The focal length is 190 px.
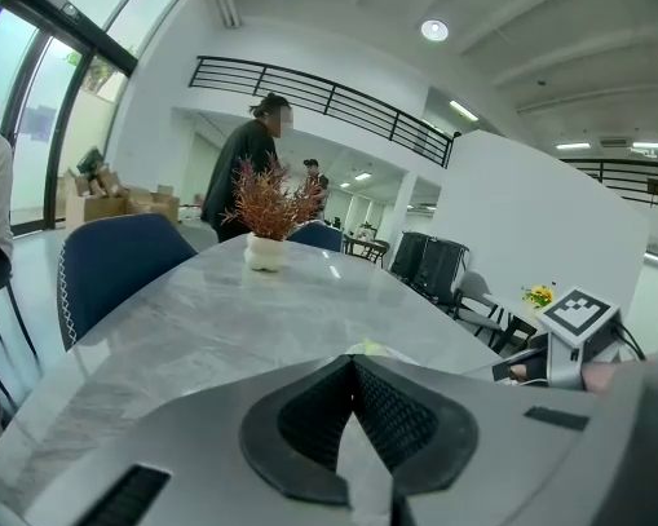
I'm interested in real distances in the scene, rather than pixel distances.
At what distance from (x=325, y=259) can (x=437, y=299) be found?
280.1cm

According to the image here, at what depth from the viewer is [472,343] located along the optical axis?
367 millimetres

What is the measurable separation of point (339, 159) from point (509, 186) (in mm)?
3806

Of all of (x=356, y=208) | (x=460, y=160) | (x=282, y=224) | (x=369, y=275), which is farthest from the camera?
(x=356, y=208)

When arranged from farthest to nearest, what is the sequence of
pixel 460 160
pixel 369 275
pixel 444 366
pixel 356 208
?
pixel 356 208 > pixel 460 160 > pixel 369 275 > pixel 444 366

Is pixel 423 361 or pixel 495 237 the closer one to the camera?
pixel 423 361

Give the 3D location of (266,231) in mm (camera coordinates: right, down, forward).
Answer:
(-150, -74, 463)

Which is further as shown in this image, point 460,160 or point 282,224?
point 460,160

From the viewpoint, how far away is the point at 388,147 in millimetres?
3705

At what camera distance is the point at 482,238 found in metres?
2.76

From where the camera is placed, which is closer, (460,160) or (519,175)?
(519,175)

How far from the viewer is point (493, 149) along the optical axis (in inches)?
104.23

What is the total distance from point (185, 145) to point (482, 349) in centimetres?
598.8

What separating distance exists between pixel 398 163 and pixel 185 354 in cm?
459.6

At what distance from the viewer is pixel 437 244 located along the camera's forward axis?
295.4 centimetres

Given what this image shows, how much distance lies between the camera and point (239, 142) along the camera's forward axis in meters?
0.99

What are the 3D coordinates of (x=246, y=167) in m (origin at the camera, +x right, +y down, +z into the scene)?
(-0.196, -0.222, 0.418)

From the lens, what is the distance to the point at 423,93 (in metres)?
3.53

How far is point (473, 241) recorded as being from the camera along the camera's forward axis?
2938 mm

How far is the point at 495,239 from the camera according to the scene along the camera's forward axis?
8.241ft

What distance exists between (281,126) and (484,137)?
420.8 centimetres

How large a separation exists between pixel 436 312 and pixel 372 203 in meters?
7.84

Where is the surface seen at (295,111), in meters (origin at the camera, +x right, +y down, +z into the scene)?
(-0.720, -2.982, 3.295)
